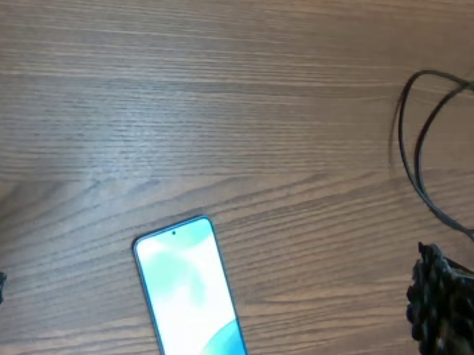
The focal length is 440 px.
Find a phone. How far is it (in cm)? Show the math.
Pixel: (182, 273)
Edge pixels: (150, 308), (227, 287)
Size in the image = sqrt((227 - 150)**2 + (308 - 287)**2) = 80 px
Physical size ~ 7.2 cm
Depth = focal length * physical size / size in the image = 440 * 7.2 / 80 = 39.6 cm
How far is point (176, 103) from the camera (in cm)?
41.6
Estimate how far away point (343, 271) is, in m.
0.470
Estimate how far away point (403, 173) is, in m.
0.519
